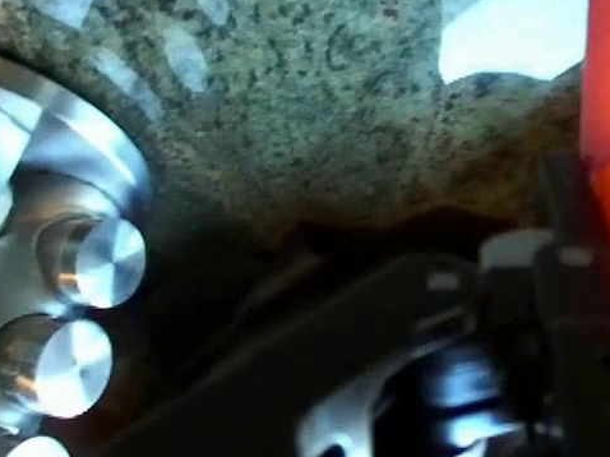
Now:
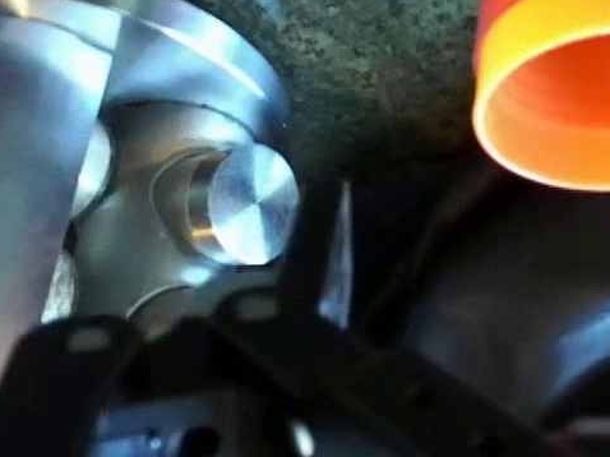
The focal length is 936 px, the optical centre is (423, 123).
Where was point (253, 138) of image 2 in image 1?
[120, 213]
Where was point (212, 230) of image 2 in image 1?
[75, 276]
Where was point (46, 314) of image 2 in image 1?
out of view
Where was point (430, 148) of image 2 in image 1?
[255, 246]
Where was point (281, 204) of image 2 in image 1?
[131, 267]
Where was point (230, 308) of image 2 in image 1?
on the gripper
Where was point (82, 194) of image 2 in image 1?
out of view
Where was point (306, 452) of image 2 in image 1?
on the gripper
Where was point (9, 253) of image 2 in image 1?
out of view
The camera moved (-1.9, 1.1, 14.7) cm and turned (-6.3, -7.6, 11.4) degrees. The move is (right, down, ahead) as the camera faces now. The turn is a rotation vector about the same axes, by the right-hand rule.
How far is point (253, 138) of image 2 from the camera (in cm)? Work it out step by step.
Same point in image 1: (120, 213)
Lens distortion: small
Corrected for the turn = (120, 213) rotated by (6.3, 7.6, -11.4) degrees = (266, 153)
Parallax in y = 153 - 138 = 15 px
Pixels from centre = 153 - 123 = 30 px
Depth = (focal length × move down - pixels from centre × move ahead) / parallax = (936 × 1.1 - 30 × 14.7) / 15 = (1029.6 - 441) / 15 = 588.6 / 15 = 39.2 cm
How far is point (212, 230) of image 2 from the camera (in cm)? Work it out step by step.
Same point in image 1: (75, 276)
Lens distortion: small
Corrected for the turn = (75, 276) rotated by (6.3, 7.6, -11.4) degrees = (239, 219)
Parallax in x = 239 - 212 = 27 px
Pixels from centre = 239 - 423 = -184 px
Depth = (focal length × move right - pixels from centre × move ahead) / parallax = (936 × (-1.9) - (-184) × 14.7) / 27 = (-1778.4 - (-2704.8)) / 27 = 926.4 / 27 = 34.3 cm
